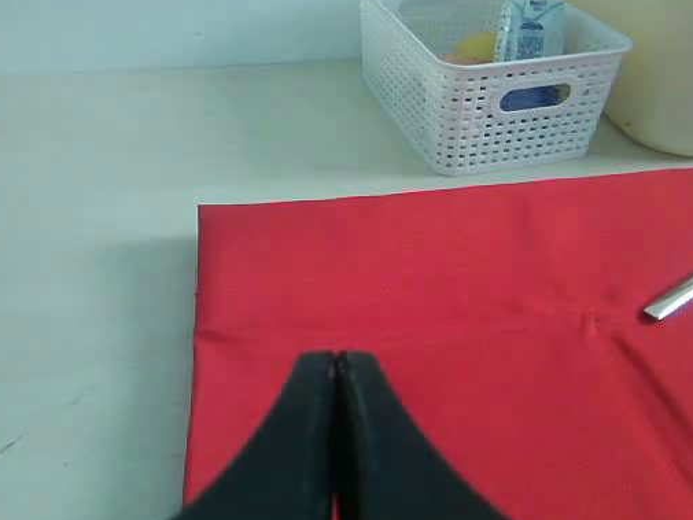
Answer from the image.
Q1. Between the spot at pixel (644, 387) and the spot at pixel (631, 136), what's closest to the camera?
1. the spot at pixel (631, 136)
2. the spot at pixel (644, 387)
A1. 2. the spot at pixel (644, 387)

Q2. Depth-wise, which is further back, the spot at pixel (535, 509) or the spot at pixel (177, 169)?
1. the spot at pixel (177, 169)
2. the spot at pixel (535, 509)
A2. 1. the spot at pixel (177, 169)

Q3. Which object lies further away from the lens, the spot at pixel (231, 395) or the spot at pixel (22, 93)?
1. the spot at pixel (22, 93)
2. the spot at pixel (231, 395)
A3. 1. the spot at pixel (22, 93)

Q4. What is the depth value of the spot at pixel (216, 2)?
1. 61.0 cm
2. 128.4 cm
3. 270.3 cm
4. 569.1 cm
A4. 1. 61.0 cm

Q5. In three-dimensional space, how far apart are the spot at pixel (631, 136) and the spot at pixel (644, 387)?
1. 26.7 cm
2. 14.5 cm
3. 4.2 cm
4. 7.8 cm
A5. 1. 26.7 cm

